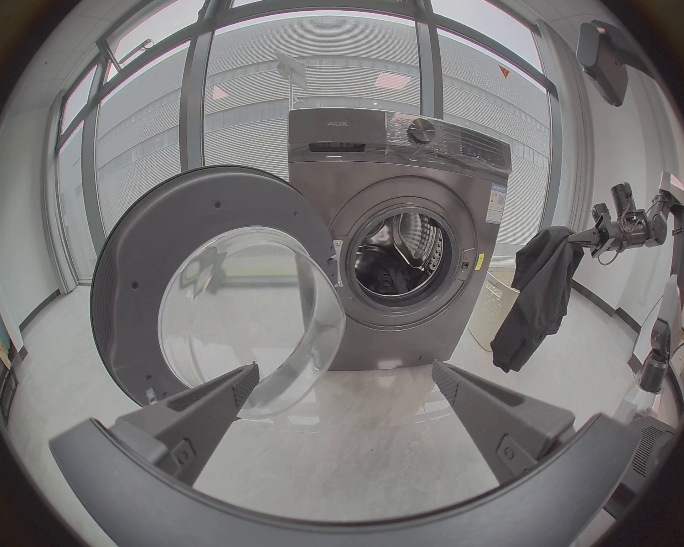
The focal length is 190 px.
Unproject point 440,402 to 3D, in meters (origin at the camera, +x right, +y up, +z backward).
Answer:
(0.362, -0.474, -0.538)

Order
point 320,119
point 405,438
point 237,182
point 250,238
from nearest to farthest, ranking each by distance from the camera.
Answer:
point 237,182, point 250,238, point 320,119, point 405,438

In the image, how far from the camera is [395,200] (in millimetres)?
414

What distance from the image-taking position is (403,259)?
73.3cm

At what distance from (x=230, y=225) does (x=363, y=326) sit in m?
0.473

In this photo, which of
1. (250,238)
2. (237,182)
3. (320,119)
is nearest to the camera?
(237,182)

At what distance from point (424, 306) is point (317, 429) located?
52.3 centimetres

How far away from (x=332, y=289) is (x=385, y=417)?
52.3 cm

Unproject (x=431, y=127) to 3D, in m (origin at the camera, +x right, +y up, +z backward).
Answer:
(0.199, 0.322, -0.317)

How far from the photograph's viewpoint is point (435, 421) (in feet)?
1.560

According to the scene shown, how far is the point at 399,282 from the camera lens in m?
0.632

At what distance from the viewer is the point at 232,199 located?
0.200 m

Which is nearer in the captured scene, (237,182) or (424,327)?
(237,182)

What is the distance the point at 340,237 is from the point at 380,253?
0.329 meters

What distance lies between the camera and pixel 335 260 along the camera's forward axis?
0.427 metres

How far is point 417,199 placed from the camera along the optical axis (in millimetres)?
412

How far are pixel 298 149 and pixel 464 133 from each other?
1.301 feet

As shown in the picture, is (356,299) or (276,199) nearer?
(276,199)

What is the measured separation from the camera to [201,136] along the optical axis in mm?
837

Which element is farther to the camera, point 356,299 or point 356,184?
point 356,299

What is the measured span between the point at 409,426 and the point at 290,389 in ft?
1.550

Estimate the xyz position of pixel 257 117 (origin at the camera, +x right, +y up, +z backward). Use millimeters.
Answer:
(-513, 950, -861)

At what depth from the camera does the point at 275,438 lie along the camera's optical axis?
0.435 meters
